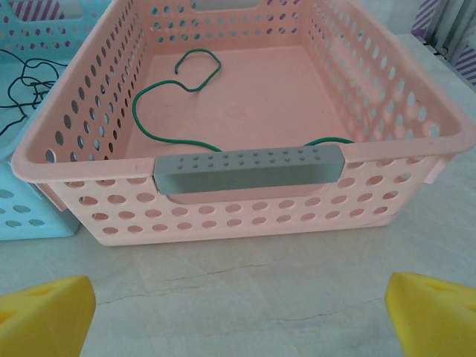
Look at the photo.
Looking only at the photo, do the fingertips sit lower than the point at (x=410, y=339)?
No.

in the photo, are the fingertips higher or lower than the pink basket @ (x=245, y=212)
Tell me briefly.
In the photo, the fingertips appear lower than the pink basket @ (x=245, y=212).

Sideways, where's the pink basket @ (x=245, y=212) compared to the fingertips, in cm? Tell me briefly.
I'd say 0.4 centimeters to the right.

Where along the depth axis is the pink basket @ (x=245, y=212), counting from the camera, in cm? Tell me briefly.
Roughly 16.1 centimeters from the viewpoint.

